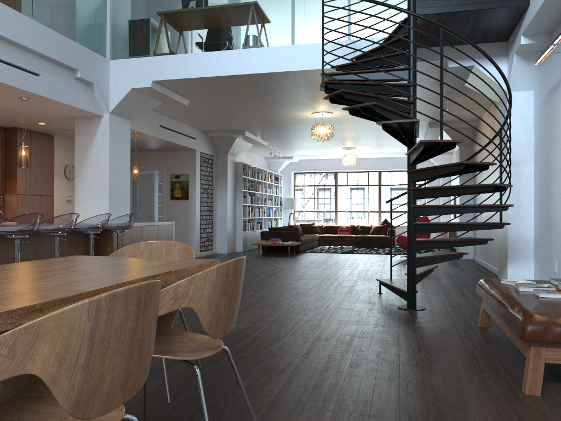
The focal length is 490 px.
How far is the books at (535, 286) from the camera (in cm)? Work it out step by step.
Edge pixels: (515, 287), (555, 287)
Real size: about 30.3 cm
Size in pixels = 555 - 515 = 40 px
Depth = focal length * real size / size in pixels = 490 * 30.3 / 40 = 371.2 cm
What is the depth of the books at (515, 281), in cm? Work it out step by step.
Edge pixels: (500, 282), (535, 282)
Real size: about 28.5 cm
Size in pixels = 535 - 500 = 35 px
Depth = focal length * real size / size in pixels = 490 * 28.5 / 35 = 399.0 cm
